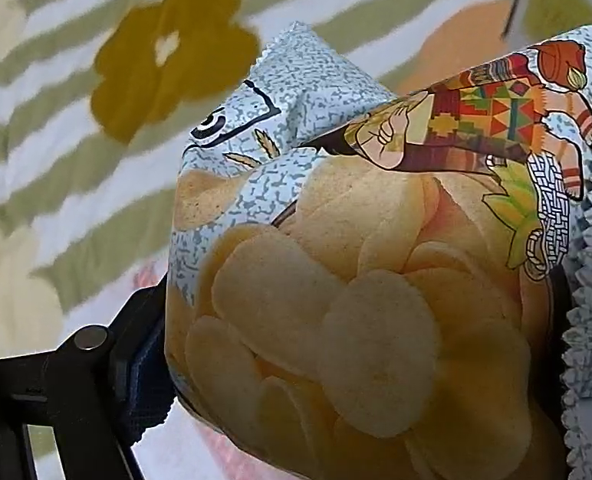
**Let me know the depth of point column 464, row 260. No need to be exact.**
The depth is 68 mm.

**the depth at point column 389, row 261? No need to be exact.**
I'd estimate 72 mm.

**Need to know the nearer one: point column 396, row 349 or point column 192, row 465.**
Point column 396, row 349, by the look of it.

